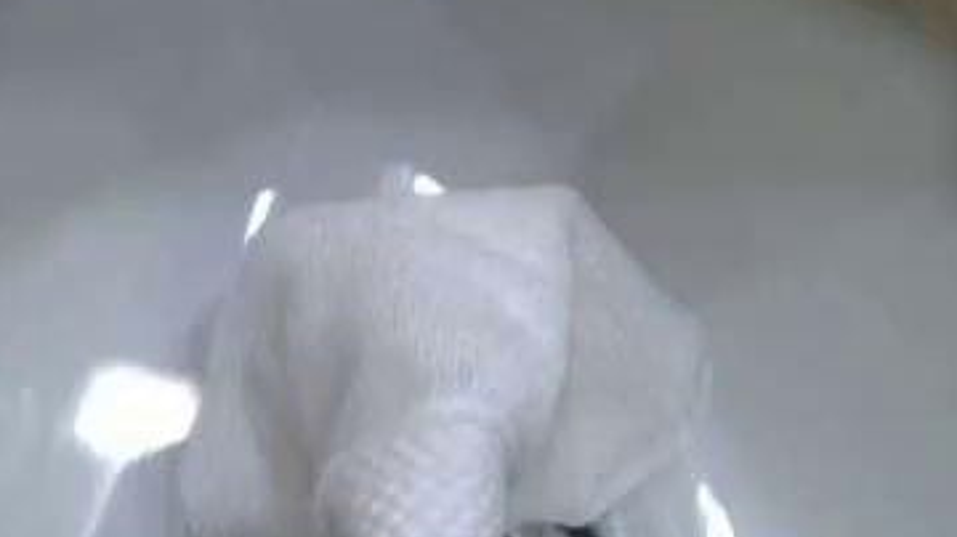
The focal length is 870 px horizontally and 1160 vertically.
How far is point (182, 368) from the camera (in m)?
0.27
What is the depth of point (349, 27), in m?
0.28
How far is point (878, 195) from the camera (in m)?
0.26
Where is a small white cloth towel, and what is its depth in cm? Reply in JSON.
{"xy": [445, 373], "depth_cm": 18.1}
